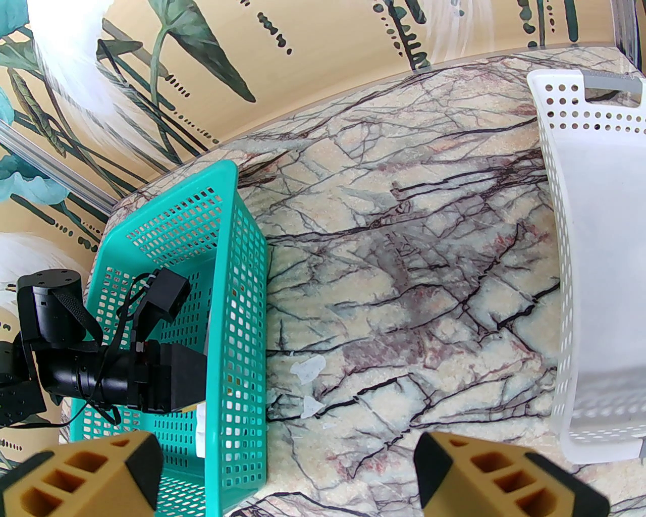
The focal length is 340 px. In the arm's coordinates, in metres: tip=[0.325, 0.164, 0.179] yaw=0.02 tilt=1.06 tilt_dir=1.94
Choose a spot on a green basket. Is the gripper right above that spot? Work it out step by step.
Green basket: at (198, 230)
Spot straight below the gripper: (418, 417)
Error right in the image ~ -0.218 m
Error up in the image ~ 0.220 m
Image right, in the arm's axes = (cos(yaw), sin(yaw)) = (cos(0.02), sin(0.02)) = (1.000, 0.020)
Image up, in the arm's axes = (-sin(yaw), cos(yaw)) = (-0.020, 1.000)
Move = error right * image right + error up * image up = -0.218 * (1.000, 0.020) + 0.220 * (-0.020, 1.000) = (-0.222, 0.216) m
New position = tip + move = (0.325, 0.164) + (-0.222, 0.216) = (0.103, 0.380) m
Length of the move = sqrt((-0.222)**2 + 0.216**2) = 0.310 m
Lined up (within 0.02 m)? 0.310 >= 0.02, so no
